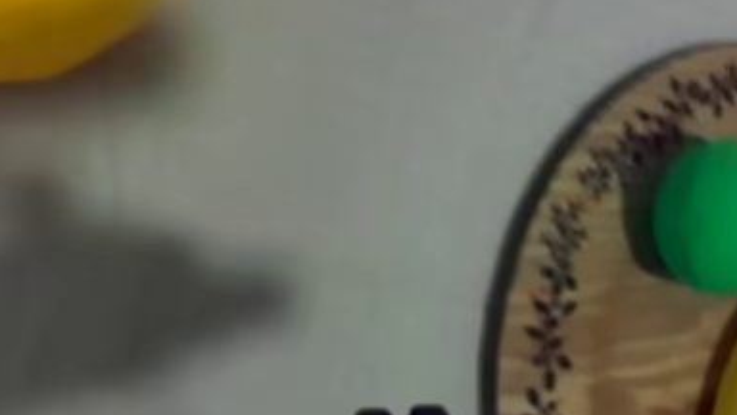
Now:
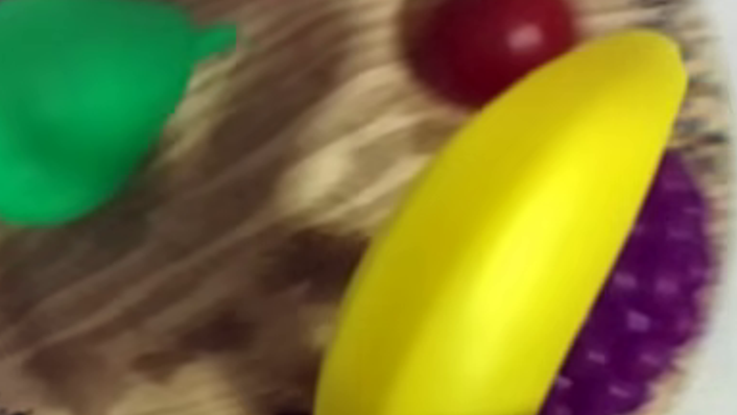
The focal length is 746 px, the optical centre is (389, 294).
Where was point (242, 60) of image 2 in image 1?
out of view
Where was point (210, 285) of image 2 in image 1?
[715, 374]
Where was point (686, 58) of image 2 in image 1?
out of view
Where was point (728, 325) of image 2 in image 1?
out of view
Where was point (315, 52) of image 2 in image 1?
out of view
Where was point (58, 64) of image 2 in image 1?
out of view
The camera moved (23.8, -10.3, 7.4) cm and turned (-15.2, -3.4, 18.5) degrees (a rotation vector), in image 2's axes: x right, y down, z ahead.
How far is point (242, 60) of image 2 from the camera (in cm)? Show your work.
Same point in image 1: out of view, so can't triangulate
Depth ≈ 23.6 cm
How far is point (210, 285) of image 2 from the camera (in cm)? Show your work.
Same point in image 1: (715, 374)
Lens distortion: too large to triangulate
Depth ≈ 25.6 cm
